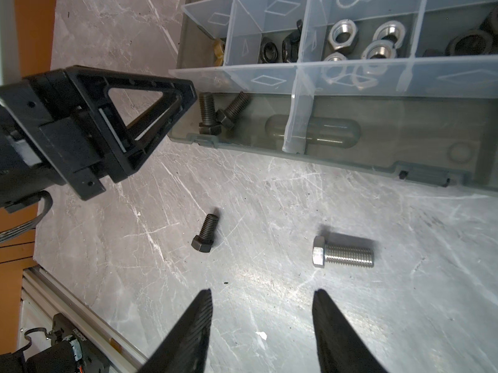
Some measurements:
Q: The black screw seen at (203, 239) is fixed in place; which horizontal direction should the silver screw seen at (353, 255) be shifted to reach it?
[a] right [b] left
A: [b]
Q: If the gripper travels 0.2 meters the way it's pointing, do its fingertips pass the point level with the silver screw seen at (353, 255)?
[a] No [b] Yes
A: [b]
